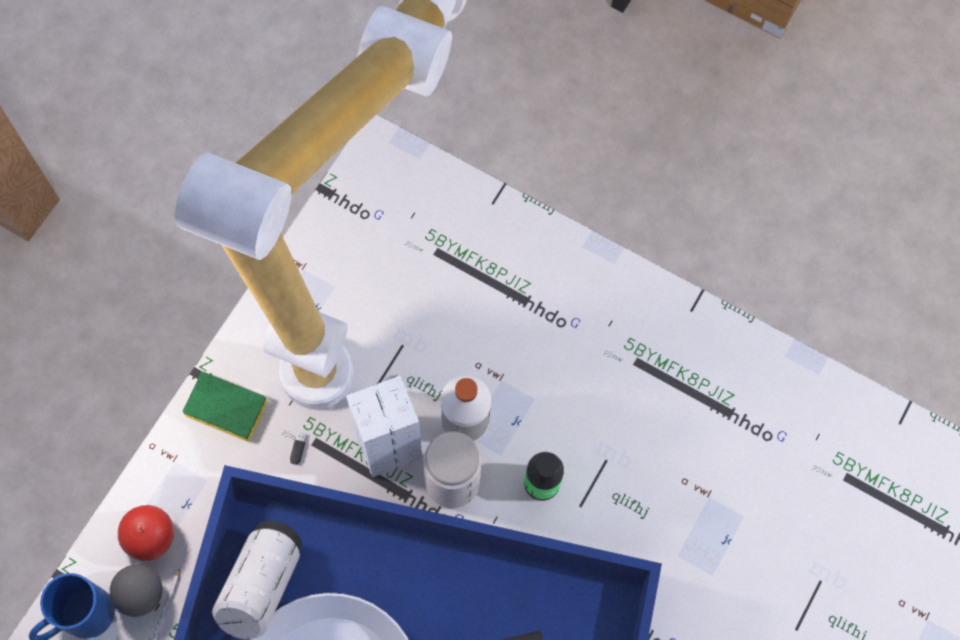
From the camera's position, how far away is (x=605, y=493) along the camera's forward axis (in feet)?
6.613

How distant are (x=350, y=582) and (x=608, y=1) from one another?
1.823 meters

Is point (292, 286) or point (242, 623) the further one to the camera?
point (242, 623)

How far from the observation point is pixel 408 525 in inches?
78.26

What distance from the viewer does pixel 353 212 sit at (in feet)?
7.052

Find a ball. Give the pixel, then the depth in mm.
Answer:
[135, 590], 1894 mm

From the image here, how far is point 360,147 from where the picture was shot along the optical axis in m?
2.185

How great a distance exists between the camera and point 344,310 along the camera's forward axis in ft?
6.885

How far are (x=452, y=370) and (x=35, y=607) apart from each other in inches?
25.80

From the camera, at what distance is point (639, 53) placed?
3.301m

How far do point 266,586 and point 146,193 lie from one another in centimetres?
152.0

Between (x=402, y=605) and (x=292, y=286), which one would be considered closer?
(x=292, y=286)

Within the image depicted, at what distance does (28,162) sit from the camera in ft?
9.671

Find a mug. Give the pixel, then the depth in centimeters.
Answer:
(73, 607), 194.9 centimeters

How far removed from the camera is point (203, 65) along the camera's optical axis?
3.274 meters

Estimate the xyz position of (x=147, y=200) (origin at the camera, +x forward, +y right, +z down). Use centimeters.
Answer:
(316.2, -72.8, -26.2)

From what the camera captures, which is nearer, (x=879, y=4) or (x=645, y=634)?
(x=645, y=634)

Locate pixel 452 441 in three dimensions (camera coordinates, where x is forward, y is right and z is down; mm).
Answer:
(1885, -36, 159)

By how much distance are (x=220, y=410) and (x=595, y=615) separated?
23.27 inches
